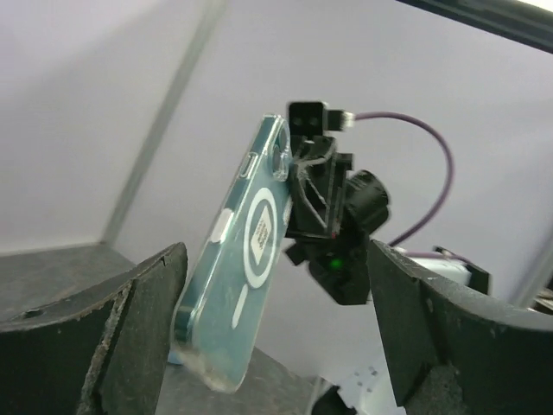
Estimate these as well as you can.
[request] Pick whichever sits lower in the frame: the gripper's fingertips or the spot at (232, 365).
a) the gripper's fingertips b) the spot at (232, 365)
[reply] b) the spot at (232, 365)
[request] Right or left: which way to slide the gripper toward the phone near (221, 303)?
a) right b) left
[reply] b) left
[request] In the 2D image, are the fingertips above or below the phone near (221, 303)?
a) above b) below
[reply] a) above
